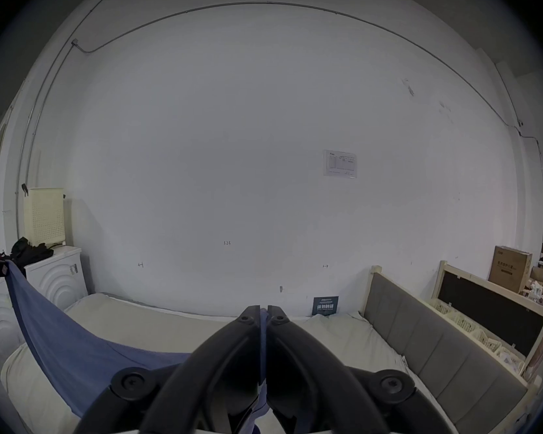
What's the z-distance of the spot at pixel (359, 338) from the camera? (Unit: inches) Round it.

~31 inches

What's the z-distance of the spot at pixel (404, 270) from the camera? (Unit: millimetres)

~1132 millimetres

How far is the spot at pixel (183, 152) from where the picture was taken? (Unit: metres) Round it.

~1.03 metres

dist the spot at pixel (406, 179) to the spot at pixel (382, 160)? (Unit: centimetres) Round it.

~24 centimetres

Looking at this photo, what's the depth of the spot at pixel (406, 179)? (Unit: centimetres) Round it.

~109 centimetres

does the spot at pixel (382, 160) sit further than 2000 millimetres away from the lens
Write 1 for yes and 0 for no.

0

